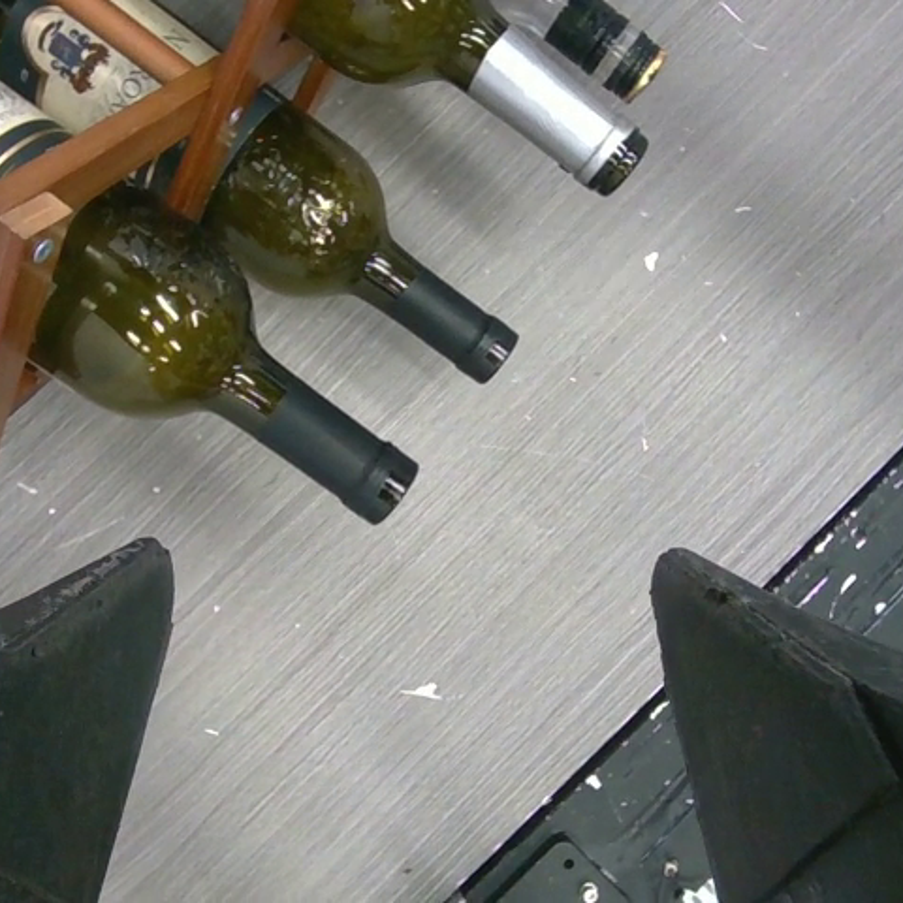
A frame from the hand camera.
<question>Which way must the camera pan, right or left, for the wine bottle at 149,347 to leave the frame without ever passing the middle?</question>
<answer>right</answer>
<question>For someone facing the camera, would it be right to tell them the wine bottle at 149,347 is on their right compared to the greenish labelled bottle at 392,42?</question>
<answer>yes</answer>
